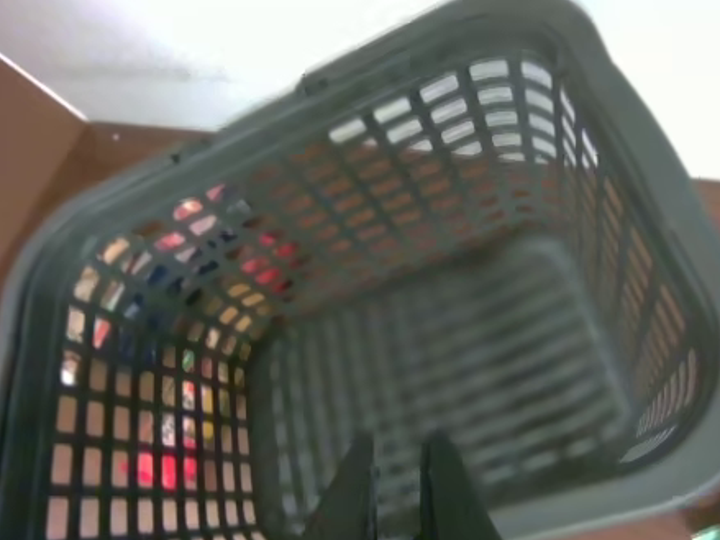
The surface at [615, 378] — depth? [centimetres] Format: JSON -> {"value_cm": 42.8}
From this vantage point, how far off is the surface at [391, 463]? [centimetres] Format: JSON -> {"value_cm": 48.7}
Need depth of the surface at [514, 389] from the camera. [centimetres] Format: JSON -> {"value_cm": 46.4}
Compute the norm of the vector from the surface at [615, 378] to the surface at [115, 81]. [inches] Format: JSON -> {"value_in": 31.3}
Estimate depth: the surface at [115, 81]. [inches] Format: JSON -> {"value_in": 32.5}
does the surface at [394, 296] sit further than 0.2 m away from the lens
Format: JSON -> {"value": true}
